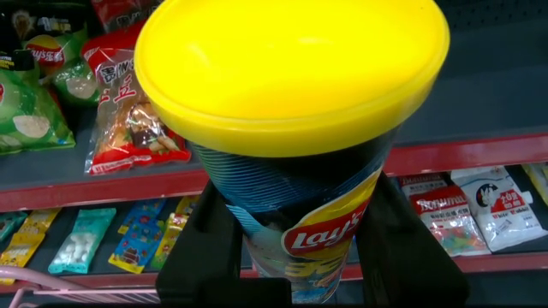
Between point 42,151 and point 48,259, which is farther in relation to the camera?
point 48,259

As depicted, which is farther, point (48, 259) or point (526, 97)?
point (48, 259)

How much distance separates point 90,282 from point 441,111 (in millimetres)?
950

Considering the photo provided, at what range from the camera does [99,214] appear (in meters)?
0.883

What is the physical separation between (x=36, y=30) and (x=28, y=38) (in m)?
0.028

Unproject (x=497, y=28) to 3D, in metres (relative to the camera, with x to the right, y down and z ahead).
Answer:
(0.406, -0.244, 0.509)

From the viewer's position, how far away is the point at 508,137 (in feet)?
1.168

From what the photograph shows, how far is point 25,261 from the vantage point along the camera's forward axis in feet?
2.761

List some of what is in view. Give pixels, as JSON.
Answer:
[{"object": "blue yellow-lidded canister", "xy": [291, 77]}]

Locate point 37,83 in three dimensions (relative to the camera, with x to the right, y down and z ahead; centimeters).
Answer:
(-44.4, -14.5, 50.9)

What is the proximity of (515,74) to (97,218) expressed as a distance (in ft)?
3.561

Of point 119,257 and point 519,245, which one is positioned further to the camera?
point 119,257

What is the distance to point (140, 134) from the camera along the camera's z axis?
423mm

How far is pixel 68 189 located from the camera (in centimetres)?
45.5

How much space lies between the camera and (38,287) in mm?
523

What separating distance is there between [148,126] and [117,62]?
0.146 metres

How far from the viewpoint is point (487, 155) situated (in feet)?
1.185

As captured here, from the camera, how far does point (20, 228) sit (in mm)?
922
